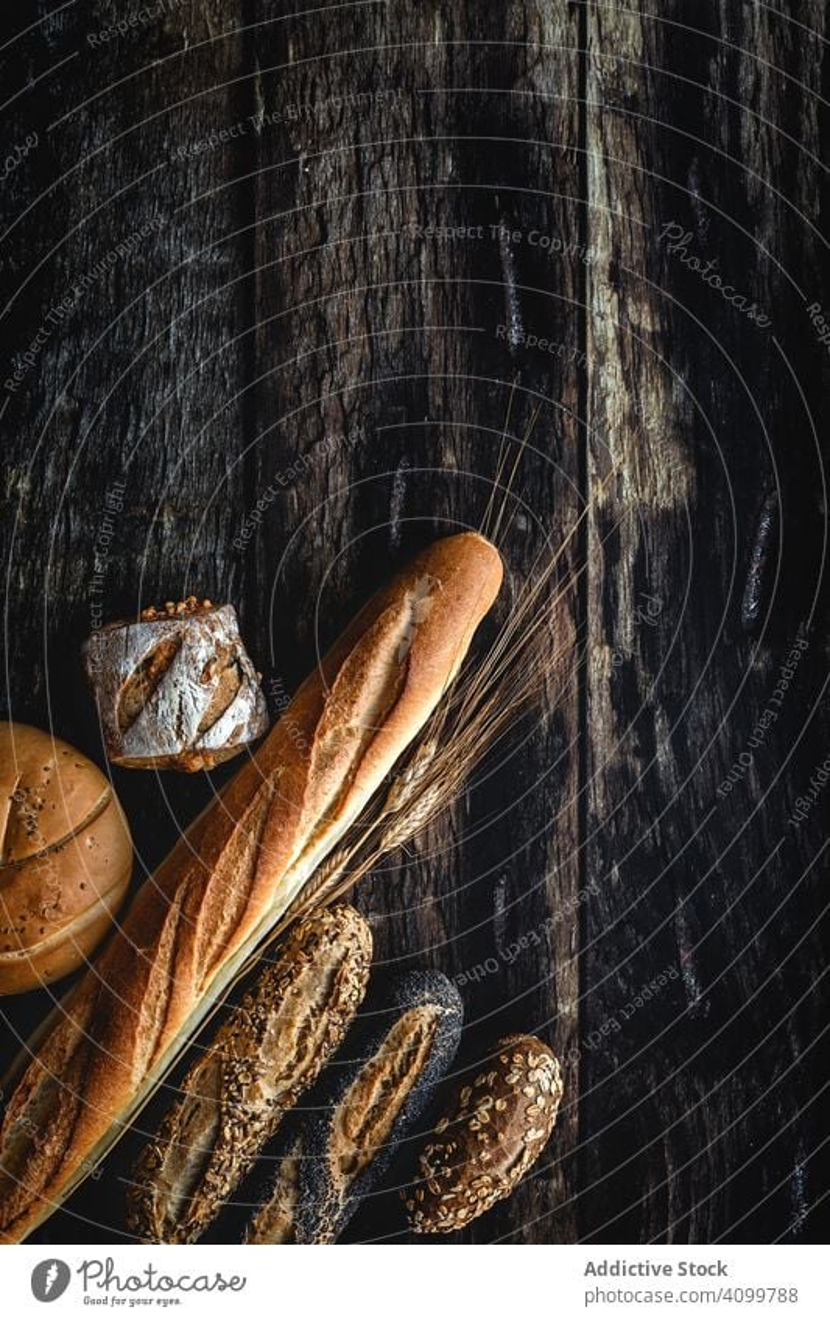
The picture puts the dark rye bread loaf @ (253, 1075) at a depth of 663 millimetres.
In the real world, the longest dimension of the dark rye bread loaf @ (253, 1075) is about 210 millimetres.
